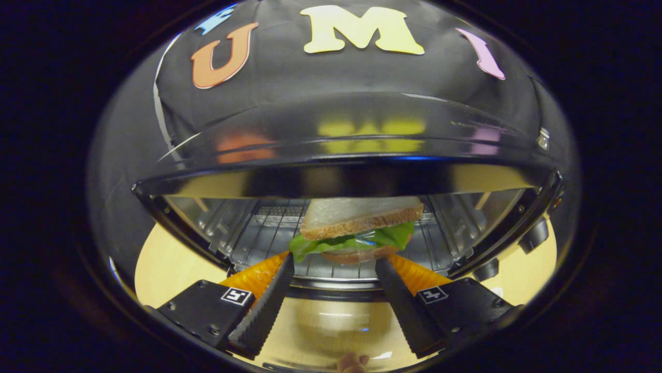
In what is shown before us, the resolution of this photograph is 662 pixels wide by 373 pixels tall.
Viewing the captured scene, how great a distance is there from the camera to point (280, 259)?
0.13 metres

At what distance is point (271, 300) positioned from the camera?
2.92 inches

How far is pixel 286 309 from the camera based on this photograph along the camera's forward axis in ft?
0.48

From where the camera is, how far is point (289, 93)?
1.311 ft

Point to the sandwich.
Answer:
[359,228]

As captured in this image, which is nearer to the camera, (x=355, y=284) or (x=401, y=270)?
(x=401, y=270)

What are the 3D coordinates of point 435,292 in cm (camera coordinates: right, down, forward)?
(5.5, 6.2, 6.0)

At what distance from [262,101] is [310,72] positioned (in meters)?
0.18

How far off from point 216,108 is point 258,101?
7.65 inches

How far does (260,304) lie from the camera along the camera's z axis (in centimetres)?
6.3

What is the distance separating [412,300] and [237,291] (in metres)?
0.10

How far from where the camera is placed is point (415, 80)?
0.34 metres

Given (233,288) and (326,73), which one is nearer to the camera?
(233,288)

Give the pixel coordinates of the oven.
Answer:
(342, 155)

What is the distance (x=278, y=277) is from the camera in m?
0.10

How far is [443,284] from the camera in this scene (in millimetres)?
72

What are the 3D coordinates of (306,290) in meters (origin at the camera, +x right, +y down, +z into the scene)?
(-0.031, 0.136, 0.165)

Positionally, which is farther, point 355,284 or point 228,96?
point 228,96
